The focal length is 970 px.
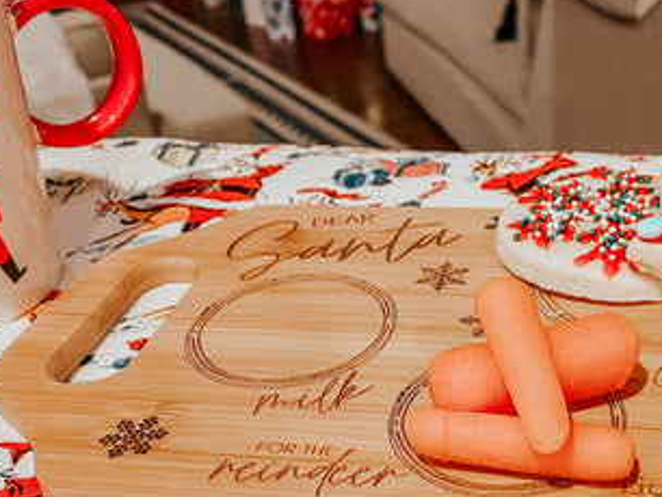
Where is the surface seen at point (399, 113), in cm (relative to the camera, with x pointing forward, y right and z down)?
(337, 24, -46)

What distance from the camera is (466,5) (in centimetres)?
288

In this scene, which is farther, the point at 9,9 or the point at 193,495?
the point at 9,9

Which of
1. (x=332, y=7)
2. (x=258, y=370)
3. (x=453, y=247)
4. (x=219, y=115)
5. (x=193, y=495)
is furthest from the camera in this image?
(x=332, y=7)

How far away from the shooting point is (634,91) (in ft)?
7.55

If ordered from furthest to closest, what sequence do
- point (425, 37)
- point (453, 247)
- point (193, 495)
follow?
point (425, 37)
point (453, 247)
point (193, 495)

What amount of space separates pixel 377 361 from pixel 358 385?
29 mm

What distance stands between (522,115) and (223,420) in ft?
6.50

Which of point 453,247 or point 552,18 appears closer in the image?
point 453,247

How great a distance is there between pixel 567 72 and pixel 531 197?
156cm

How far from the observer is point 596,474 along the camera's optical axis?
1.66 feet

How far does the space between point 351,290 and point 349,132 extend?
2.53 metres

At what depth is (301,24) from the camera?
4.27m

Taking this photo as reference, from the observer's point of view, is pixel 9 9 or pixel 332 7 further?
pixel 332 7

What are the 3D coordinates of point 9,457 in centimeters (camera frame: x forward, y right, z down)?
(65, -21, 14)

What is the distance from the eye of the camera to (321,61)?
3.92m

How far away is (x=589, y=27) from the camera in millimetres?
2196

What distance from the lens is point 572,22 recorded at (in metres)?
2.18

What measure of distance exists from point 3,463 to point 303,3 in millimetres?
3641

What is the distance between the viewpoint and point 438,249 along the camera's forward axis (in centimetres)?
78

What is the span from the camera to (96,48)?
1992mm

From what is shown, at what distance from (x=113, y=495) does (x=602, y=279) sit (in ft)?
1.18

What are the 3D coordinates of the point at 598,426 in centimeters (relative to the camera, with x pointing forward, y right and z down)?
(53, 15, 10)
